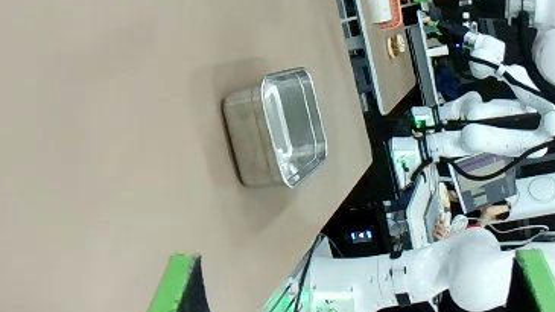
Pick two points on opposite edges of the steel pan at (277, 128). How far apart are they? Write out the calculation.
Physical size ≈ 11.6 cm
Opposite edges: (263, 80), (289, 188)
Size in the image = √((289 - 263)² + (188 - 80)²) = 111 px
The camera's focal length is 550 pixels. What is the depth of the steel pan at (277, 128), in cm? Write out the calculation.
Depth = focal length × physical size / size in the image = 550 × 11.6 / 111 = 57.5 cm
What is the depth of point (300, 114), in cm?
70.7
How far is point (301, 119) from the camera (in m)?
0.708
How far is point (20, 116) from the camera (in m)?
0.309
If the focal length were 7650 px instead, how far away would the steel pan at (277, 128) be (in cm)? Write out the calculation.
Depth = focal length × physical size / size in the image = 7650 × 11.6 / 111 = 799.5 cm
